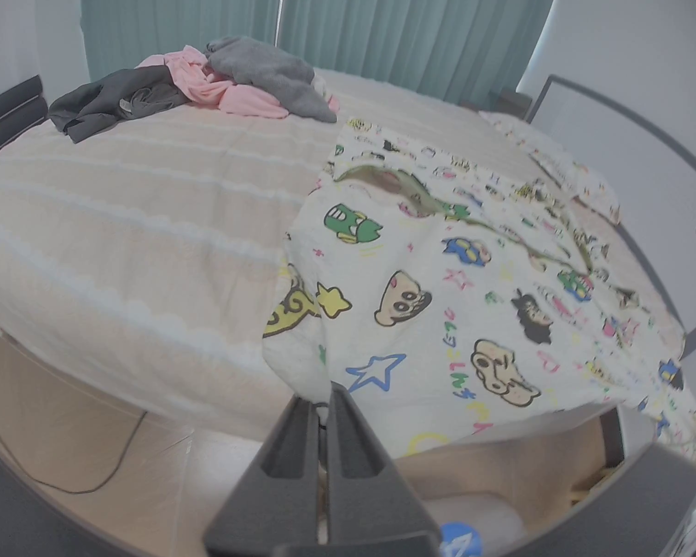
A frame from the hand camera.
- which nearer the spot at (265, 306) or the spot at (462, 69): the spot at (265, 306)
- Euclidean distance the spot at (116, 316) to the spot at (462, 69): 199.8 centimetres
- the spot at (116, 316) depth estimate: 11.8 centimetres
- distance between the spot at (325, 152) and the spot at (319, 66): 141.9 centimetres
- the spot at (161, 346) range from camera: 12.4 centimetres
- the spot at (319, 66) z-depth: 114.3 centimetres
